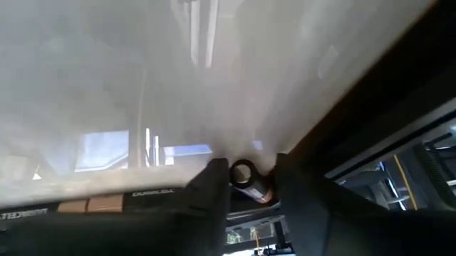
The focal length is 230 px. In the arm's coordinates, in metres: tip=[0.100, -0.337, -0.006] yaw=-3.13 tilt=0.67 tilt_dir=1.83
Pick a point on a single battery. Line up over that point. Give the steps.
Single battery: at (249, 180)
Spot straight below the gripper: (248, 161)
Offset right in the image ≈ -0.001 m
Offset up in the image ≈ -0.006 m
Image right, in the arm's axes = (cos(yaw), sin(yaw)) = (cos(-3.13), sin(-3.13)) = (-1.000, -0.012)
Image up, in the arm's axes = (-sin(yaw), cos(yaw)) = (0.012, -1.000)
Move = offset right × image right + offset up × image up = -0.001 × (-1.000, -0.012) + (-0.006) × (0.012, -1.000) = (0.001, 0.006) m
New position = tip + move = (0.100, -0.337) + (0.001, 0.006) = (0.101, -0.331) m
Distance to move = √(0.001² + 0.006²) = 0.006 m
Lined up already (within 0.02 m)? 0.006 < 0.02, so yes
